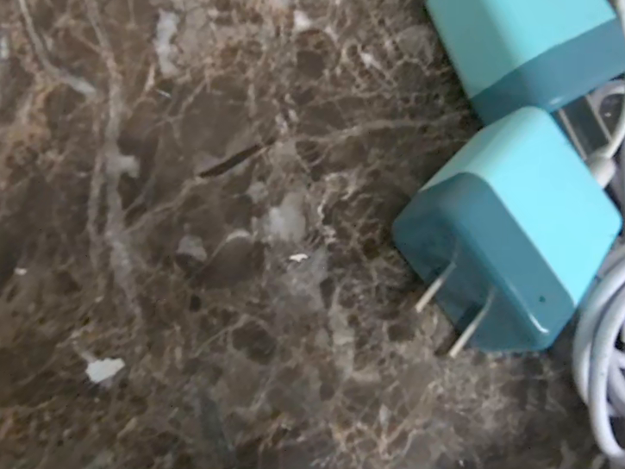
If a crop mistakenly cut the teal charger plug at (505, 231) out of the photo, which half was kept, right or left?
left

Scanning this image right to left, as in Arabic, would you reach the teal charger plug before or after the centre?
before

